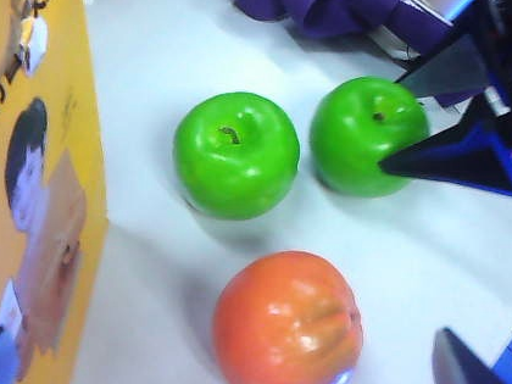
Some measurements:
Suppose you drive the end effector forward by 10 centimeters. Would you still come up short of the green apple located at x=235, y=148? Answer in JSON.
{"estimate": true}
